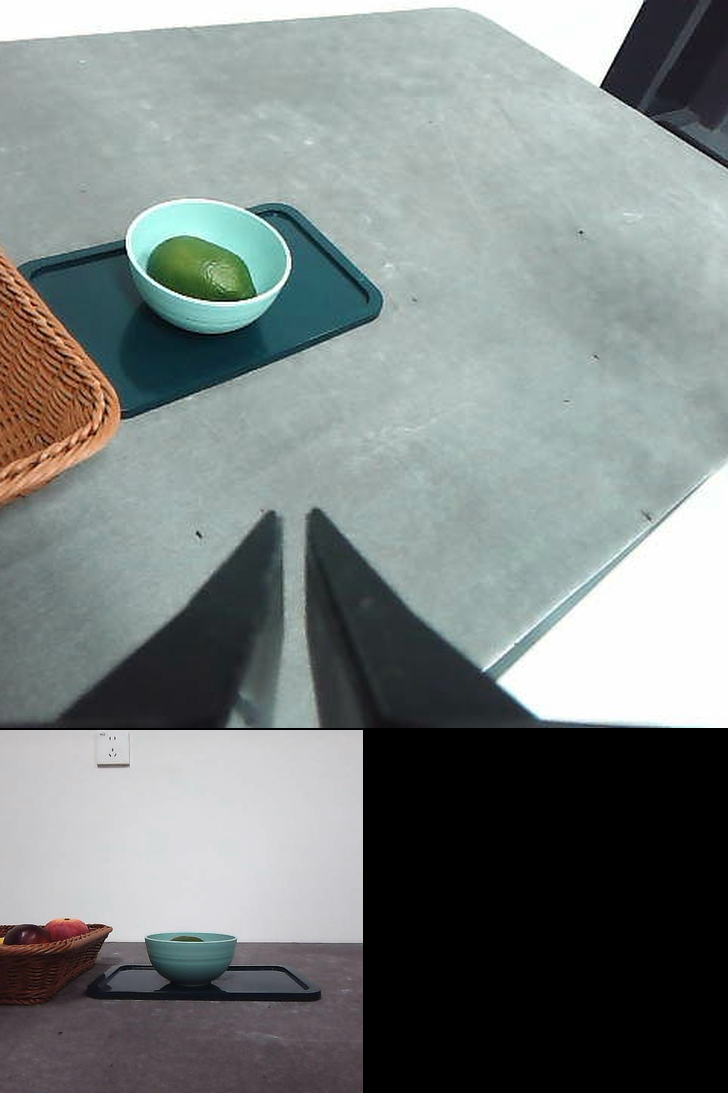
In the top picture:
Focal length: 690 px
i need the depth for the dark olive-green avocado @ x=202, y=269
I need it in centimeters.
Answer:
~50.3 centimeters
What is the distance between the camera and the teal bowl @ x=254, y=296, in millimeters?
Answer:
~523 millimeters
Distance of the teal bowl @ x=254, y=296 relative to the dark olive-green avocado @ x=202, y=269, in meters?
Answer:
~0.045 meters
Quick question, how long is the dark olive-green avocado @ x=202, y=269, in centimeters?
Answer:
~8.0 centimeters
